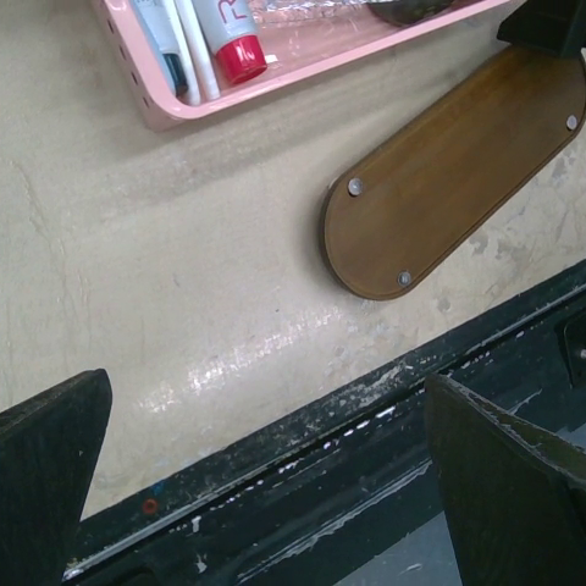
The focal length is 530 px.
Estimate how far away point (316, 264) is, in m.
0.390
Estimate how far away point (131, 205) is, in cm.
32.9
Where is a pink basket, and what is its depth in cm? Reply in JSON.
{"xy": [315, 45], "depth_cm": 37.4}
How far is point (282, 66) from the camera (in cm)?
36.5
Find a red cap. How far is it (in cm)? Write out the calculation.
Position in the image: (243, 61)
Opposite edges: (222, 69), (261, 49)
Span in the image = sqrt((261 - 222)^2 + (69 - 49)^2) = 44 px
Physical span: about 2.7 cm
Depth = focal length * physical span / span in the image = 530 * 2.7 / 44 = 32.5 cm
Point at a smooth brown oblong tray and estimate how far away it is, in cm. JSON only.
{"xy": [441, 176], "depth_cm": 40.4}
